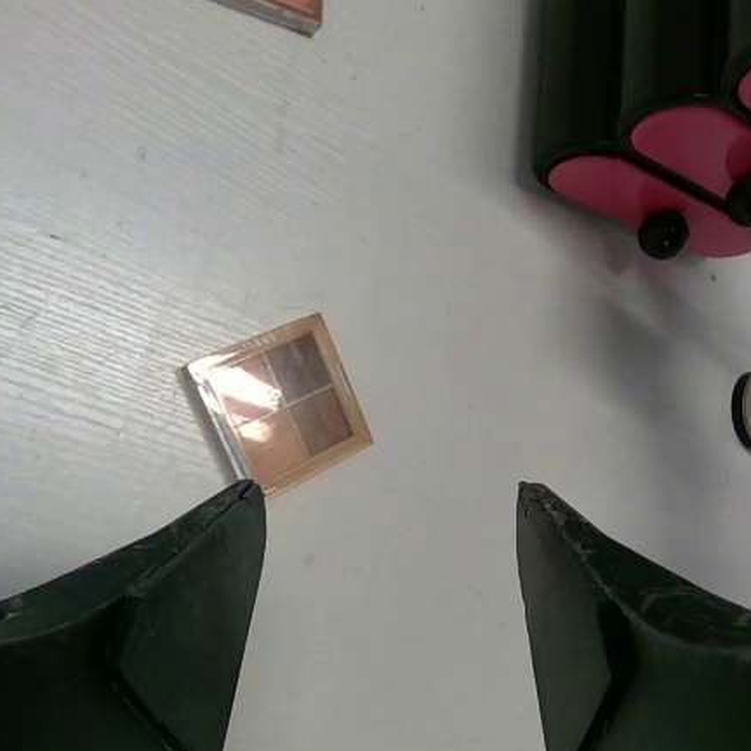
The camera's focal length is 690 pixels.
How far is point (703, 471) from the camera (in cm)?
49.0
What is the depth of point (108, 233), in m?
0.275
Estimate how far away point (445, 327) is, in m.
0.368
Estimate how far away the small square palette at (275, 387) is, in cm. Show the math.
Real span ≈ 6.7 cm
Opposite edges: (251, 339), (317, 471)
Span in the image = √((317 - 251)² + (471 - 339)²) = 148 px
Depth = focal length · real span / span in the image = 690 · 6.7 / 148 = 31.2 cm
